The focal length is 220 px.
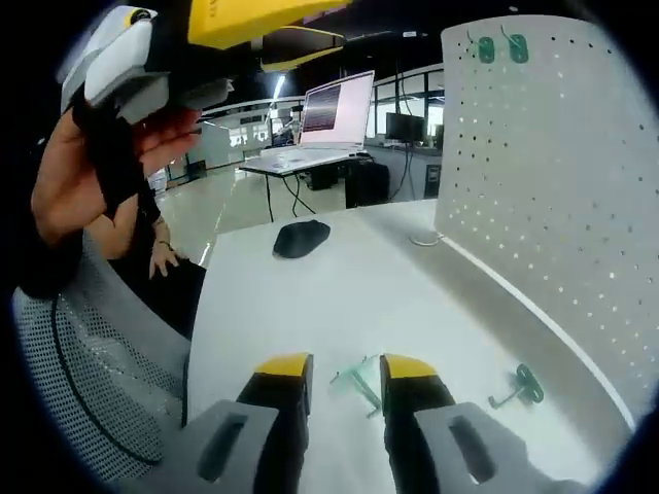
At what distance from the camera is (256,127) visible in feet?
14.89

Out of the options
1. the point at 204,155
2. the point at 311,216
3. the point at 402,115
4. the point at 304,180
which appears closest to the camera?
the point at 311,216

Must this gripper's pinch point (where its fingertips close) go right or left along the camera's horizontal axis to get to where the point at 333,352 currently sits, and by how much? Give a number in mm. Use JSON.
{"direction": "left", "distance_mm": 20}

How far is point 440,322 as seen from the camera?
0.20m

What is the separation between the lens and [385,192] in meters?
2.44

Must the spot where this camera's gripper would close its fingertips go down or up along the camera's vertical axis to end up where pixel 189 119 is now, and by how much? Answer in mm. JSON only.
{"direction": "up", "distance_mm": 141}

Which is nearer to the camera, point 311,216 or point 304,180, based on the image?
point 311,216

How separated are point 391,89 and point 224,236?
5234 millimetres

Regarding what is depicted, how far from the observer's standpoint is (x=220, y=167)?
15.694ft

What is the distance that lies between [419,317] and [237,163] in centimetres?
590.2

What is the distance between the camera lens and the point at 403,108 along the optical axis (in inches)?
151.08

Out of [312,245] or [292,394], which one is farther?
[312,245]

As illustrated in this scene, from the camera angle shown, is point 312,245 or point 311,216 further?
point 311,216

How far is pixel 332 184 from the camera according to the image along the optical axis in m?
3.62

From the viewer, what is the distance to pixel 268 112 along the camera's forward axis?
14.707 ft

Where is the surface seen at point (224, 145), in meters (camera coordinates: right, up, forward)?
(-3.049, 2.783, 4.544)

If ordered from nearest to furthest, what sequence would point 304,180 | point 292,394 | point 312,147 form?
point 292,394 < point 312,147 < point 304,180

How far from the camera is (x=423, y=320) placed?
0.21 metres

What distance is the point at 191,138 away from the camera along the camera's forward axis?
106 millimetres

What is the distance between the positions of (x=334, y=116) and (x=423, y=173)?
1684 millimetres

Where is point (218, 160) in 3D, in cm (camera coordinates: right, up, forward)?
(-324.4, 243.6, 465.9)

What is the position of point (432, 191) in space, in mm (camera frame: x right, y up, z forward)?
(933, 632, 2059)

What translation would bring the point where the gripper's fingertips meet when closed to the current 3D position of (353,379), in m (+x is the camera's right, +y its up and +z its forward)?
(-0.002, -0.047, 0.028)

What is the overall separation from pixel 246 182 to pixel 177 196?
1986 millimetres

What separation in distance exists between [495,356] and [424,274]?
0.14 metres

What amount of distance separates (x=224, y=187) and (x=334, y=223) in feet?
15.61

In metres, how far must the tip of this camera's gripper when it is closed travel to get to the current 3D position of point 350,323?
0.08
